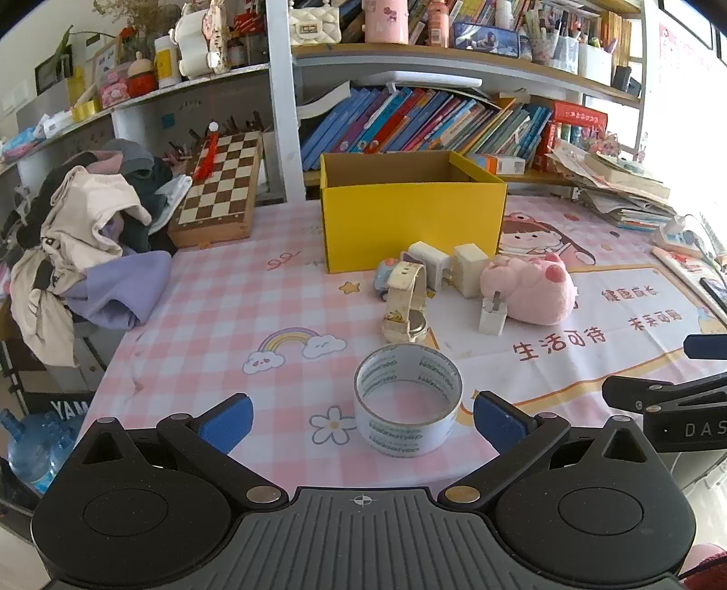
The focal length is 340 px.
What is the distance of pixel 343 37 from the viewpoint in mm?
528

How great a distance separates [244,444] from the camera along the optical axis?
24.9 cm

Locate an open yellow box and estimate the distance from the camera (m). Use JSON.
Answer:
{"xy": [411, 213], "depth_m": 0.400}

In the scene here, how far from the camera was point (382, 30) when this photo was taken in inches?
18.65

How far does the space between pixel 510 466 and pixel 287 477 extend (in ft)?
0.672

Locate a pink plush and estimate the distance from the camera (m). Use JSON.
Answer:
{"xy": [530, 288], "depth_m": 0.316}

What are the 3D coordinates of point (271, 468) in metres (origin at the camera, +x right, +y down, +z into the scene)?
(-0.071, 0.118, 0.234)

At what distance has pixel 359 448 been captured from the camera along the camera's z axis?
9.75 inches

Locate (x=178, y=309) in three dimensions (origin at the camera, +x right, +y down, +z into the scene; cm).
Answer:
(-24.2, -0.5, 39.5)

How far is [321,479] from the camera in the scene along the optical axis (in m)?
0.227

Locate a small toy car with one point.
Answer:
[384, 275]

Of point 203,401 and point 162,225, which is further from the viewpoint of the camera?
point 162,225

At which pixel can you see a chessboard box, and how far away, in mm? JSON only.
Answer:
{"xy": [218, 191], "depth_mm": 539}

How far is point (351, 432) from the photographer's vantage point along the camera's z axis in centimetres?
26.0

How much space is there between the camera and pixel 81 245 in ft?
1.204

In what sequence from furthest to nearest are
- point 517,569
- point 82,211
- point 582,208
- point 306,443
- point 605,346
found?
point 582,208 → point 82,211 → point 605,346 → point 306,443 → point 517,569

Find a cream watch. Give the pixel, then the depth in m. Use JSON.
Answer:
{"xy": [405, 300], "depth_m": 0.285}

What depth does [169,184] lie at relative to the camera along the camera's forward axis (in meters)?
0.550

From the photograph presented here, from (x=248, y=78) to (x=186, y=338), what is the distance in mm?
766

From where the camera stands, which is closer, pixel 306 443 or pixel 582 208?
pixel 306 443

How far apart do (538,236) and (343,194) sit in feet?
1.193

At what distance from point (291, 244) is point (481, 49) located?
1.900ft
